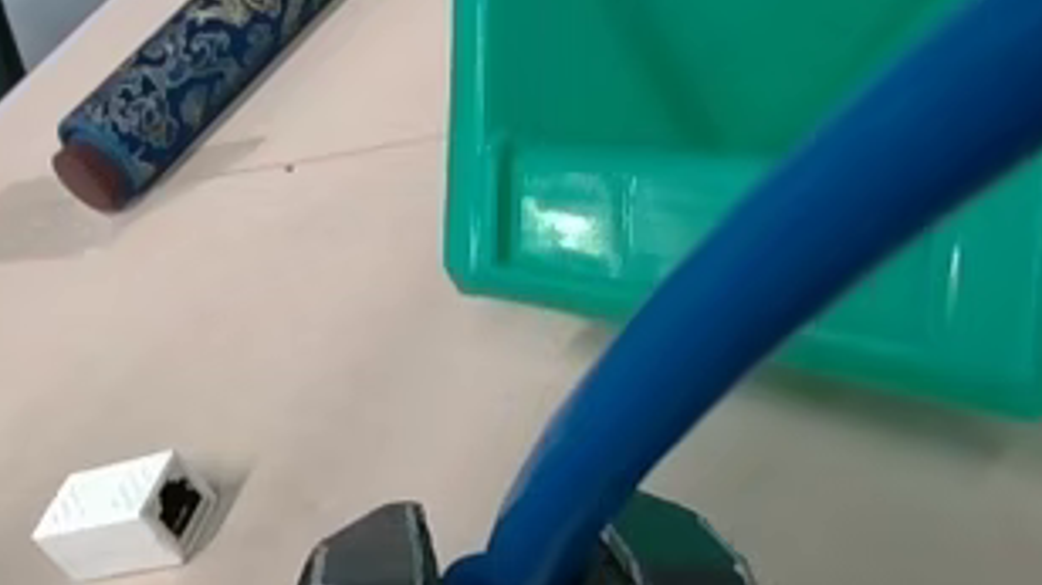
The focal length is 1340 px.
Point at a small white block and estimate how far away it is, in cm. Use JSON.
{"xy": [130, 515], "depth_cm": 26.4}
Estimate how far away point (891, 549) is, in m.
0.18
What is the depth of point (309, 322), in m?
0.32
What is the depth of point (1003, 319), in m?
0.15
